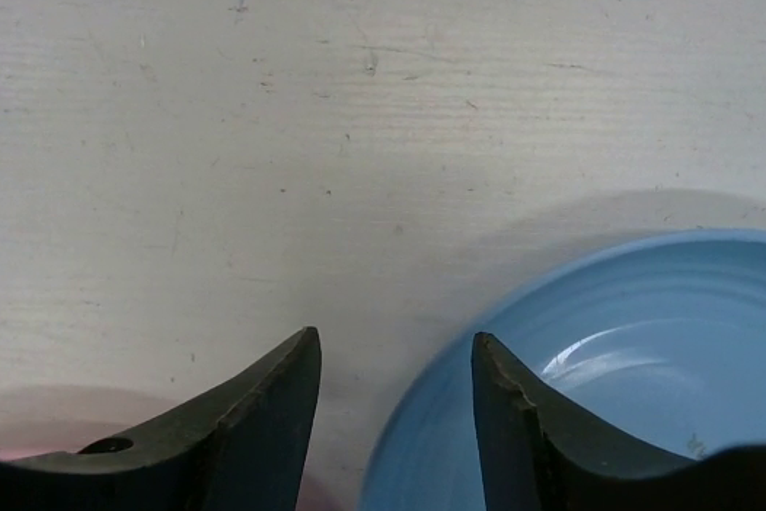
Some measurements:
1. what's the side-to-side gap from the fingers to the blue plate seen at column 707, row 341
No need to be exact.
Right by 10 cm
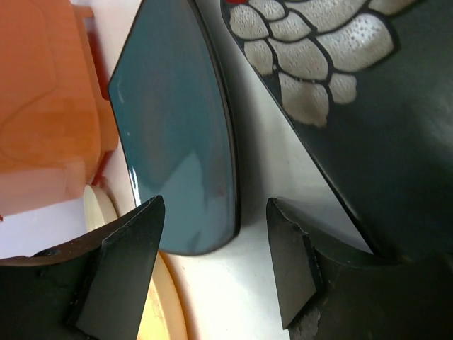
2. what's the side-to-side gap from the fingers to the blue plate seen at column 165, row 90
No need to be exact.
Left by 4 cm
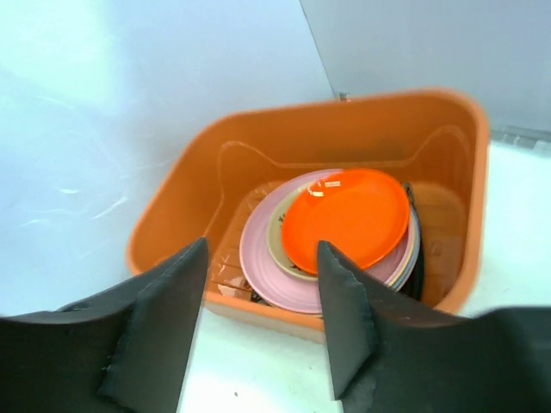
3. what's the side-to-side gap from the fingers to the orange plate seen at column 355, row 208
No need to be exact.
Right by 11 cm
